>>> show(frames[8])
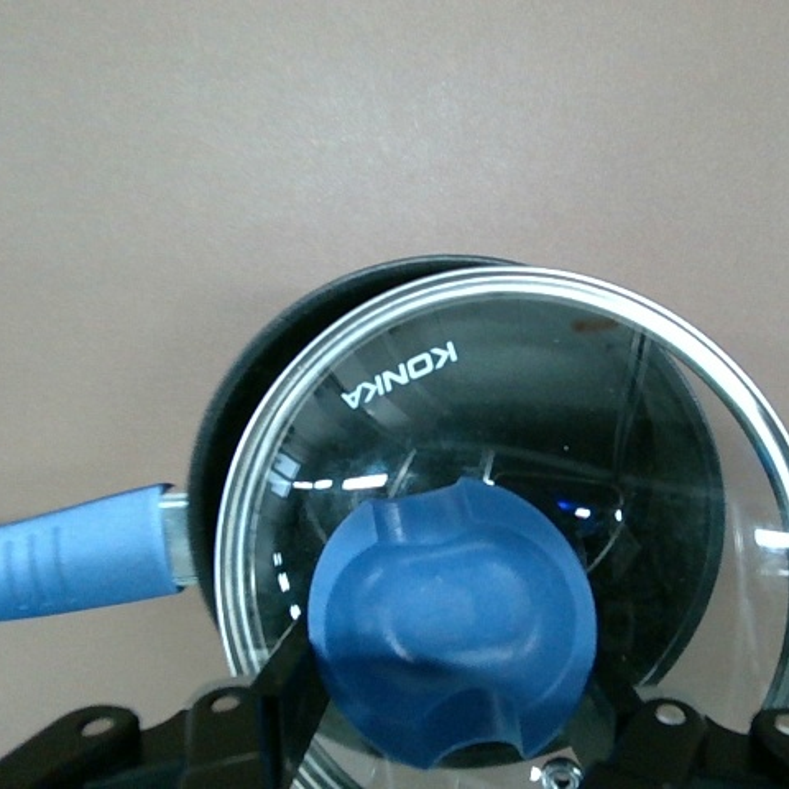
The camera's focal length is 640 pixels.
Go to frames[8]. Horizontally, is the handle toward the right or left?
left
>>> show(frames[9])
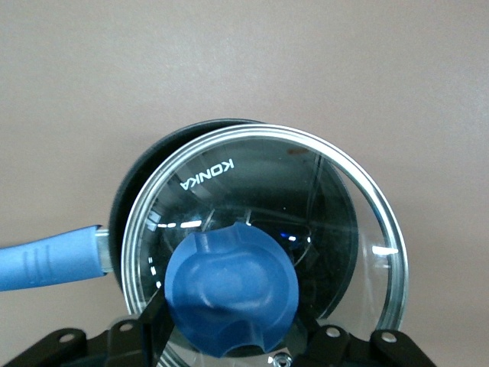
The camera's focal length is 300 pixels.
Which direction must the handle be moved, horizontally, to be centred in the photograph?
right
